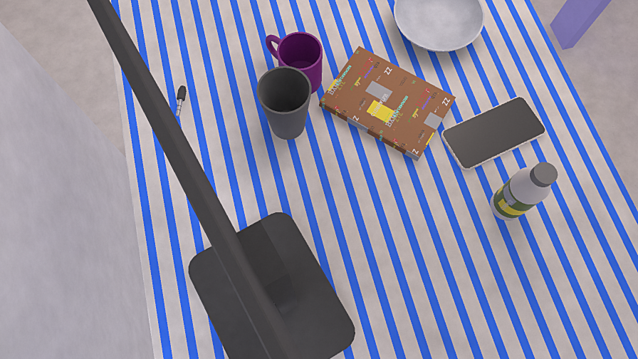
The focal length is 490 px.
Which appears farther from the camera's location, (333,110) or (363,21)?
(363,21)

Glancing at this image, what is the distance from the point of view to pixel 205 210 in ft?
0.82

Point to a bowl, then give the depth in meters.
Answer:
[439,23], 0.863 meters

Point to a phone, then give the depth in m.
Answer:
[492,133], 0.784 m

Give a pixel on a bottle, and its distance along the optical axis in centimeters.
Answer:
(523, 191), 64.9 centimeters

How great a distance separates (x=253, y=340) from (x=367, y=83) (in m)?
0.43

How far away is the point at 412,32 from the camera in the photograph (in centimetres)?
85.5

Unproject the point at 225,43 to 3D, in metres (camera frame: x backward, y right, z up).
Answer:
(-0.849, -0.162, 0.235)

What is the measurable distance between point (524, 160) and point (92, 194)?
3.464 ft

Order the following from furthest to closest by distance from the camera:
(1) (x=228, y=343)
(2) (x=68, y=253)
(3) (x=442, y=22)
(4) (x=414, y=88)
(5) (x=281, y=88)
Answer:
(2) (x=68, y=253) > (3) (x=442, y=22) > (4) (x=414, y=88) > (5) (x=281, y=88) > (1) (x=228, y=343)

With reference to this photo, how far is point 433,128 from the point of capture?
77.7 cm

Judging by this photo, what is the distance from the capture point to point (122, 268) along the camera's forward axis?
1373 millimetres

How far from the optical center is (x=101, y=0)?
29.7cm

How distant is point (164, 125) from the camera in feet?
0.88

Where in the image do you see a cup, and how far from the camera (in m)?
(285,97), 0.771 m

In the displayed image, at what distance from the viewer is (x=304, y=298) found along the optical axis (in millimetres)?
690

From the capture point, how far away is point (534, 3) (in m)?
1.99

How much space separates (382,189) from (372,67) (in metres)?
0.21

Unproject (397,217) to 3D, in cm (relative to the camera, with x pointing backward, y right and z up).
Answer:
(-74.3, 11.9, -5.8)

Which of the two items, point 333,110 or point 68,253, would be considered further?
point 68,253

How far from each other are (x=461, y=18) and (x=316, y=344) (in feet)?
1.97
